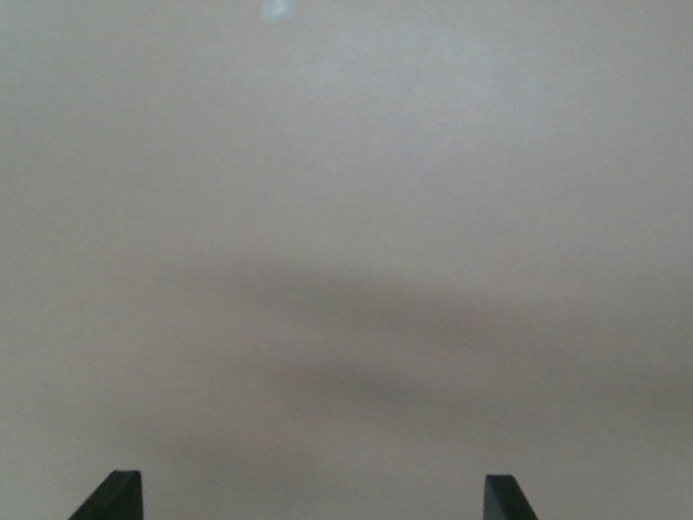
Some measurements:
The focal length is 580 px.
Say the depth of the point at (364, 349). Give it in mm.
Answer: 524 mm
Say the depth of the point at (436, 270). Give it in mm.
Answer: 505 mm
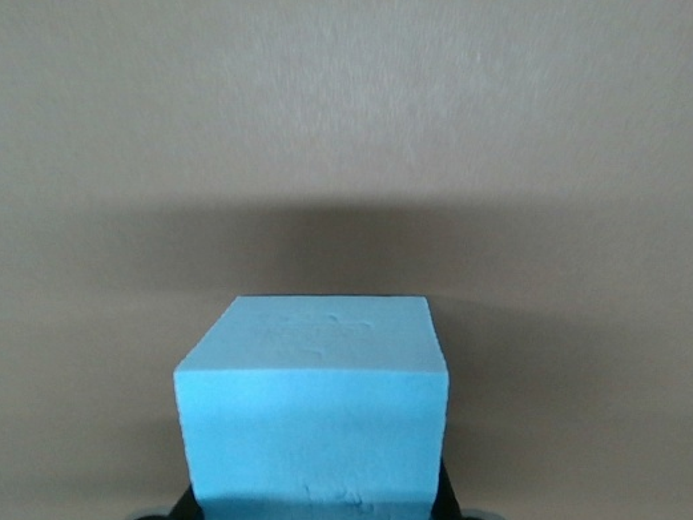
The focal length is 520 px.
Say the depth of the blue block at pixel (310, 426). Give it in mm.
Answer: 124 mm
Say the depth of the point at (624, 313). Give it in mm.
Answer: 171 mm
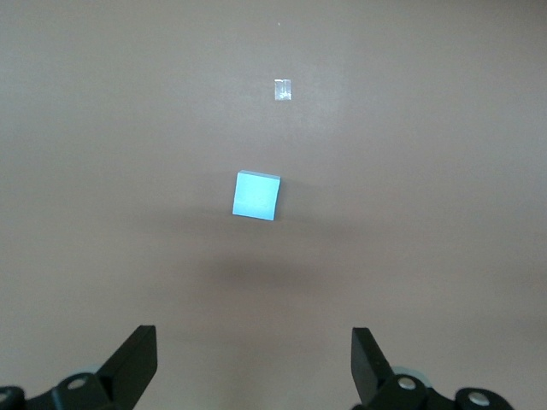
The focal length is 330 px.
Say the depth of the blue block at pixel (255, 196). Give it in mm.
Answer: 471 mm
Say the depth of the point at (206, 297). Give it in mm.
Answer: 561 mm
